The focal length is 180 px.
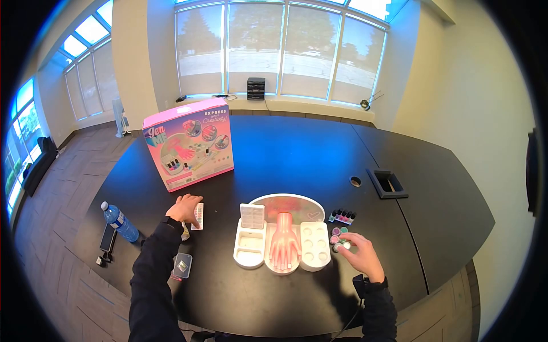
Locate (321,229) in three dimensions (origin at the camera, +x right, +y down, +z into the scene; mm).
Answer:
(157, 184, 531)

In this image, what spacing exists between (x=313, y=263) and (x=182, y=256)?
0.401 m

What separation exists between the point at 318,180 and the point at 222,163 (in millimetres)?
440

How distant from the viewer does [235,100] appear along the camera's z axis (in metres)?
2.407

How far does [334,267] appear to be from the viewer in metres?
0.481

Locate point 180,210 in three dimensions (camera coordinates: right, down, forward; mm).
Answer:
(-256, 107, 435)

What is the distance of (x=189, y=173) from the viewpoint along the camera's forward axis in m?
0.637

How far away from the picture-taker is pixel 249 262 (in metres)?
0.456

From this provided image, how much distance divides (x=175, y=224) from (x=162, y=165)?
0.261 metres

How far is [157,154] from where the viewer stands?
0.509 m

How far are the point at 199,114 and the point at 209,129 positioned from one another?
6.8cm

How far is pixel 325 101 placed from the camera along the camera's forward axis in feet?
8.873

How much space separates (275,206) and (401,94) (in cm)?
254.1

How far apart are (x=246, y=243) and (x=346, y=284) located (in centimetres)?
35.3

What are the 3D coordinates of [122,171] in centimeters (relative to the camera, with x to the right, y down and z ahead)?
(-83.6, -0.2, 71.6)

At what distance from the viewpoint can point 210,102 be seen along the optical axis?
54.8 cm

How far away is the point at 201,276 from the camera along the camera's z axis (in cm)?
43.0

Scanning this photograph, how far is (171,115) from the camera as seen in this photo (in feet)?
1.578
